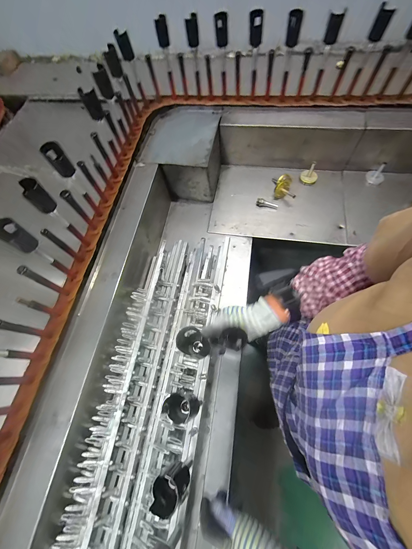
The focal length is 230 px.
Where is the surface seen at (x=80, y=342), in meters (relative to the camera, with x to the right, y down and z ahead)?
(-0.326, 0.177, 0.595)

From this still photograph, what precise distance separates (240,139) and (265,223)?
33.4 centimetres

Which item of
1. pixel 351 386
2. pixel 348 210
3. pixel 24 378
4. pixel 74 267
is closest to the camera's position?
pixel 351 386

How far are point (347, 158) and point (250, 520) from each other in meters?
1.07

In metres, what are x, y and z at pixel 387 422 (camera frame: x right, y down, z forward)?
(0.158, 0.128, 0.199)

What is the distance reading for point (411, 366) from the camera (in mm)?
193

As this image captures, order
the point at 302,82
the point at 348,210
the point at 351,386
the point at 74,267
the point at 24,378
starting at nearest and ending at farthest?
the point at 351,386 → the point at 24,378 → the point at 74,267 → the point at 302,82 → the point at 348,210

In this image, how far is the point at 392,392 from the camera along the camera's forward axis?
20.1cm

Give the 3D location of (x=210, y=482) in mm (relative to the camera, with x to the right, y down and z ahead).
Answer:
(12, 590, 648)

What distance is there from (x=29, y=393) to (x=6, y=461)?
12.7cm

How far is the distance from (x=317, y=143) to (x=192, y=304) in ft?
2.44

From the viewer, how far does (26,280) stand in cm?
100.0

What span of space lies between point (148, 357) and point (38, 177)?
0.73m

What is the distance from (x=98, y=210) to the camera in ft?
2.25

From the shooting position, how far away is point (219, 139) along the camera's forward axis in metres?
0.86

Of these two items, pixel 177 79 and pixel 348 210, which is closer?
pixel 177 79

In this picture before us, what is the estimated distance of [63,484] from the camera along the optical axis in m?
0.53

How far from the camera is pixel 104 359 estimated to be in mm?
625

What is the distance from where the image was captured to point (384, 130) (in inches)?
30.14

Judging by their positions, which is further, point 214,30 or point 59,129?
point 59,129

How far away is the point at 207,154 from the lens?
30.15 inches

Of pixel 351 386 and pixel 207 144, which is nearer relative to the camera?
pixel 351 386

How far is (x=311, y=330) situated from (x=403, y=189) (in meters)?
1.00
